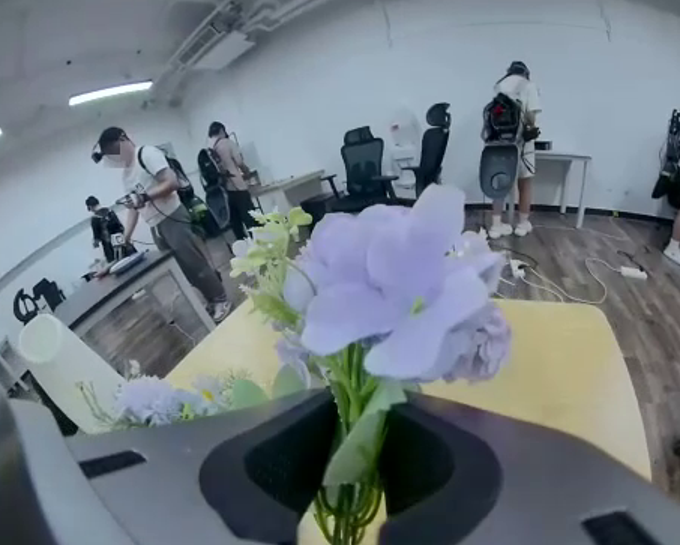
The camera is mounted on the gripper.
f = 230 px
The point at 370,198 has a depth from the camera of 8.0 feet.
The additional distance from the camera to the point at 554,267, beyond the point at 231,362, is 3.6 feet.
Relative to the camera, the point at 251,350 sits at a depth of 1.3 feet.
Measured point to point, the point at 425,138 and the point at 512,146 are 2.3 feet apart.
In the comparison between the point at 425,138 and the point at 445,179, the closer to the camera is the point at 425,138.
